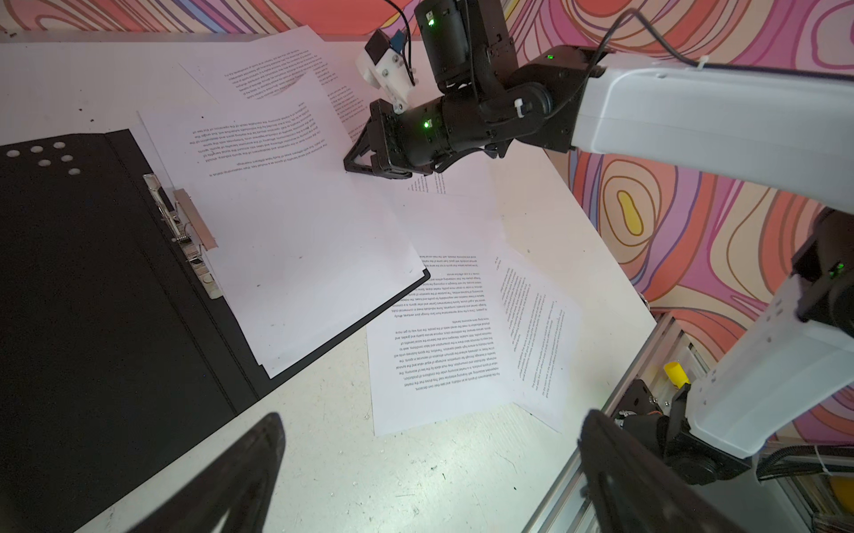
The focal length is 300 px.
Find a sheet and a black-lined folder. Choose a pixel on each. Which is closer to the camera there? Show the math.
Sheet: pixel (316, 256), depth ≈ 35.6 cm
Black-lined folder: pixel (129, 367), depth ≈ 25.2 cm
Comparison: 25.2 < 35.6
Closer: black-lined folder
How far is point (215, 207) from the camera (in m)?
0.33
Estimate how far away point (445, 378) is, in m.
0.37
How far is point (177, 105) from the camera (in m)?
0.35
